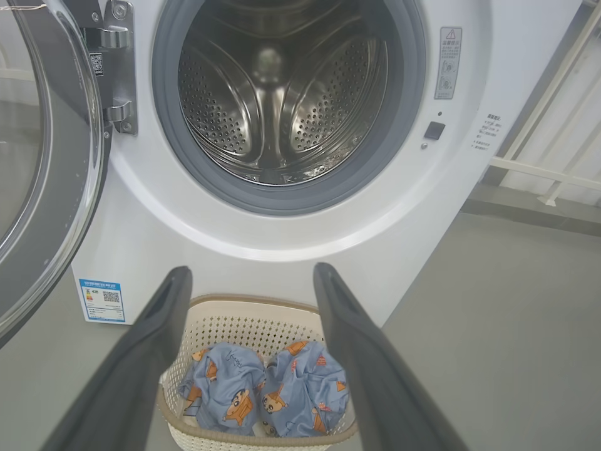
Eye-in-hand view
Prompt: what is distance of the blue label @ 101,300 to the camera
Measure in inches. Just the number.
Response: 19.6

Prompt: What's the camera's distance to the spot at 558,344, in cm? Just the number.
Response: 84.6

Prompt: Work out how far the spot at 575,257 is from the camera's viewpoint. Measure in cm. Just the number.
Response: 129.8

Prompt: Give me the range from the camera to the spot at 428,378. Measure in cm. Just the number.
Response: 65.9

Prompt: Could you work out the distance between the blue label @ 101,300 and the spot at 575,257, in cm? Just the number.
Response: 160.2

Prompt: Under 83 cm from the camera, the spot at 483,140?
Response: Yes.

